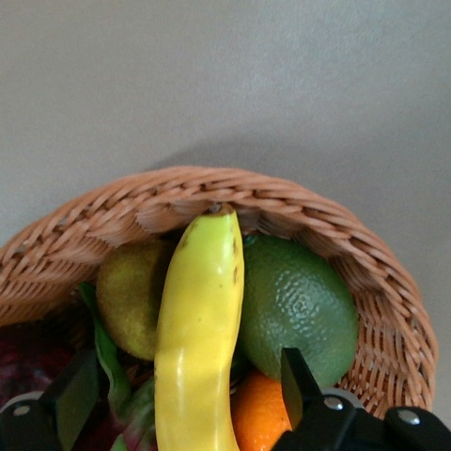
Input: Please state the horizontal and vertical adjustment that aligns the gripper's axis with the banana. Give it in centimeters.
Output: Right by 0.6 cm and up by 2.8 cm.
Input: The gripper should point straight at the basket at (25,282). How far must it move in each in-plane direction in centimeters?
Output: Left by 8.7 cm and up by 2.8 cm.
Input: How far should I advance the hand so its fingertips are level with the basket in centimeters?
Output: Approx. 3.0 cm.
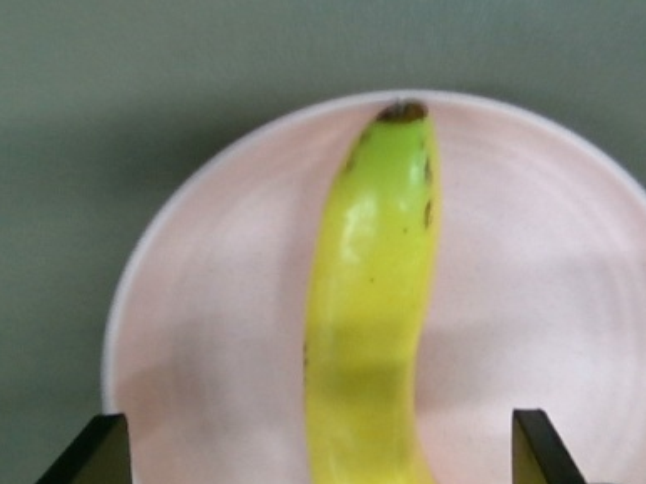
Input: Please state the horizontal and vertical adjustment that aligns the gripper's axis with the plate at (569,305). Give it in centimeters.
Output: Right by 8.3 cm and up by 1.1 cm.
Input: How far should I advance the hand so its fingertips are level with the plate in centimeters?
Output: Approx. 6.3 cm.
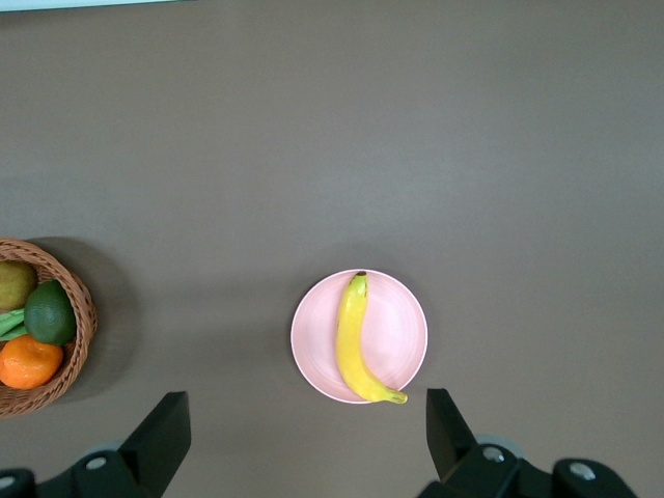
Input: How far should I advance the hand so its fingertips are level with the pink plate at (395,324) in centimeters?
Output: Approx. 41.9 cm.
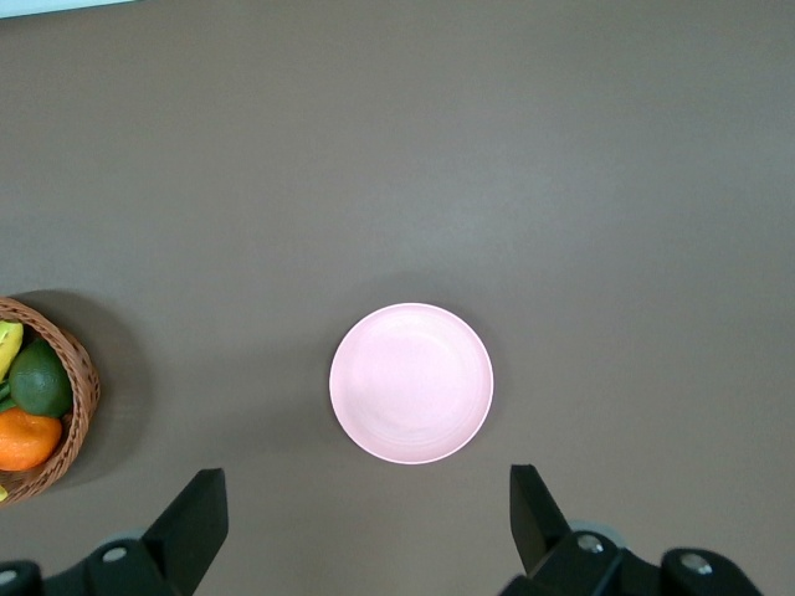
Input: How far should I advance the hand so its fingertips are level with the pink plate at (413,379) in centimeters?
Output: Approx. 42.2 cm.
